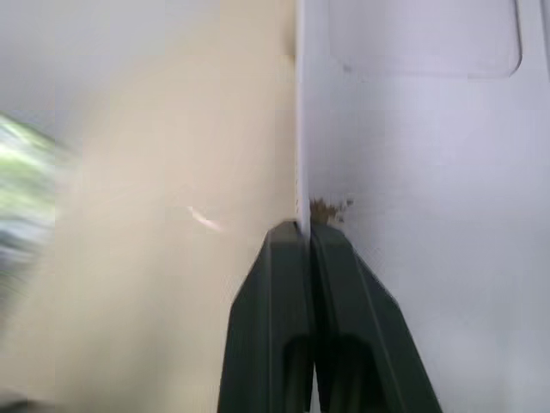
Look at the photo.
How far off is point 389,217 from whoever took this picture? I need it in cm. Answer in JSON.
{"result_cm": 11.2}
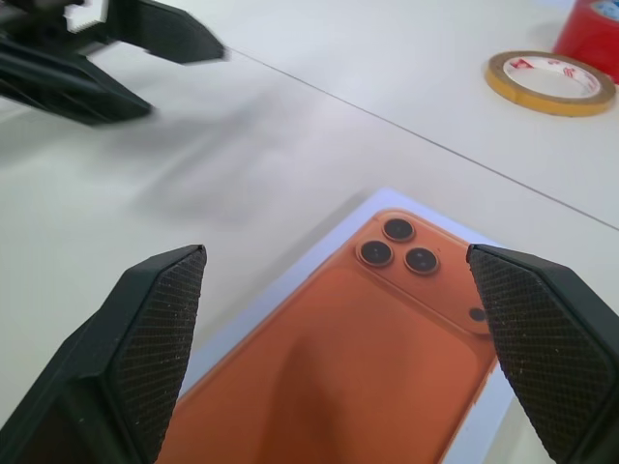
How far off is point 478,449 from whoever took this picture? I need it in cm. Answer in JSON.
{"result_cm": 13.6}
